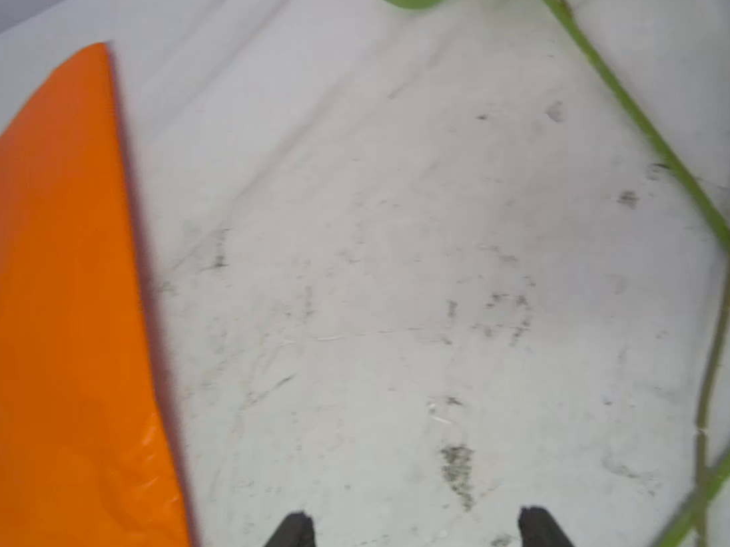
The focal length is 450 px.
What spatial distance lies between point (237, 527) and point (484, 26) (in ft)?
0.950

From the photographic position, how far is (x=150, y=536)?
0.880ft

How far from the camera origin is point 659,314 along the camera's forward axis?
18.0 centimetres

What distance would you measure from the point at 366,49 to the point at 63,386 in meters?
0.290

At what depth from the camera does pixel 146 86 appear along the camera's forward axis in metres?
0.361

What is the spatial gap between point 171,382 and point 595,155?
27.0 centimetres

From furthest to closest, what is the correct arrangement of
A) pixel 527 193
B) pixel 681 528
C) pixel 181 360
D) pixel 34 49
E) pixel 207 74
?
pixel 34 49, pixel 207 74, pixel 181 360, pixel 527 193, pixel 681 528

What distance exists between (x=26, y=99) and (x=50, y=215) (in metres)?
0.133

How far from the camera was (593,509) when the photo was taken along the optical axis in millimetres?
178

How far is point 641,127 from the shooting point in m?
0.198

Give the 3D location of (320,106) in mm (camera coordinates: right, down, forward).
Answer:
(-26, -97, 284)

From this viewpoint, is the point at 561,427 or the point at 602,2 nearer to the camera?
the point at 561,427

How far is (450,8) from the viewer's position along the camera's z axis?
0.257 metres

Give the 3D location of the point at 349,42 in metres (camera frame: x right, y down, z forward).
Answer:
(-0.008, -0.135, 0.284)

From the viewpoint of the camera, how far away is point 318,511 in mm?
232

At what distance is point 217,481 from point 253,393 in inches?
1.93

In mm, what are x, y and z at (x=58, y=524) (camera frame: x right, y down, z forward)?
(-191, 149, 306)

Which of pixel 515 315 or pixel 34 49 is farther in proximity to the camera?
pixel 34 49

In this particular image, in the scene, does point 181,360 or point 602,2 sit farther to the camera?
point 181,360

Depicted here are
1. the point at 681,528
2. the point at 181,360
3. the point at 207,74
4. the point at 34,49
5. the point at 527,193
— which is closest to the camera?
the point at 681,528

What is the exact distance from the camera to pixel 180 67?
0.348 meters

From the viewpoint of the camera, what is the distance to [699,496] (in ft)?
0.531

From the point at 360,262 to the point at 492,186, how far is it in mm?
80
